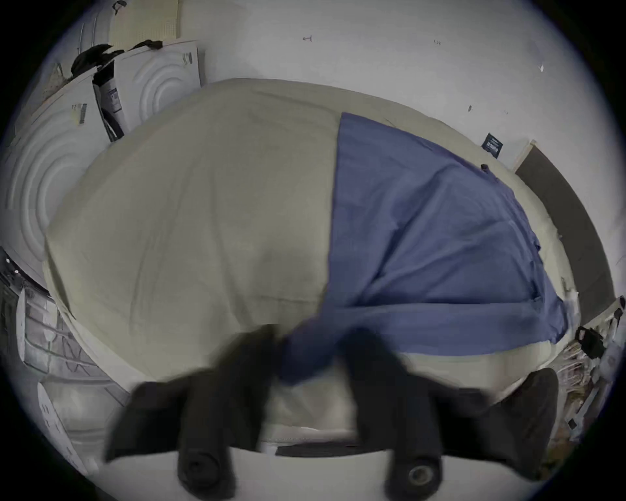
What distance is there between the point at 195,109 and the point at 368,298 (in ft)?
2.038

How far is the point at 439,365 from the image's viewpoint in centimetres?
12.1

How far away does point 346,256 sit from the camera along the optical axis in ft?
0.542

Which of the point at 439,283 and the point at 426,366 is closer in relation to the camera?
the point at 426,366

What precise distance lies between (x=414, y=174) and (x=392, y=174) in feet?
0.157

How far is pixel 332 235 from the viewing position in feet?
0.577

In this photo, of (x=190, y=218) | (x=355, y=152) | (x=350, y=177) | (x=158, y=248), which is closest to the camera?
(x=158, y=248)

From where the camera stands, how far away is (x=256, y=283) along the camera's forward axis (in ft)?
0.468

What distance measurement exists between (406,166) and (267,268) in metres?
0.274

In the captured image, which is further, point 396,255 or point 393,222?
point 393,222

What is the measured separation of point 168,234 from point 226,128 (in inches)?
9.80

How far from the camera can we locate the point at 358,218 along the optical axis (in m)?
0.191

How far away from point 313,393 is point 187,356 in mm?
97

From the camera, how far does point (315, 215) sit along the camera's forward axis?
0.186 metres

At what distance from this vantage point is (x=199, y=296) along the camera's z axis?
12.9 cm

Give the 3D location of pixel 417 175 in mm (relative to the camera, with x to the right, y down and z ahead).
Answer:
(168, -121, 252)

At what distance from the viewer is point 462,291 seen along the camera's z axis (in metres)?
0.153

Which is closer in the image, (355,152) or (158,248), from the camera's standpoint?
(158,248)

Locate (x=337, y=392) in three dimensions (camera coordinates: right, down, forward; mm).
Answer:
(18, 102, 108)

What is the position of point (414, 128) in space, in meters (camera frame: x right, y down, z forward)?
(0.306, -0.372, 0.424)

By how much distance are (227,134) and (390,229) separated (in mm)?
306

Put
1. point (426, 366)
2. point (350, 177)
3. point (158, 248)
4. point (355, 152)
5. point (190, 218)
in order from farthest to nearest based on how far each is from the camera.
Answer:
point (355, 152)
point (350, 177)
point (190, 218)
point (158, 248)
point (426, 366)

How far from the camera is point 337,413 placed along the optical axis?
0.099 m
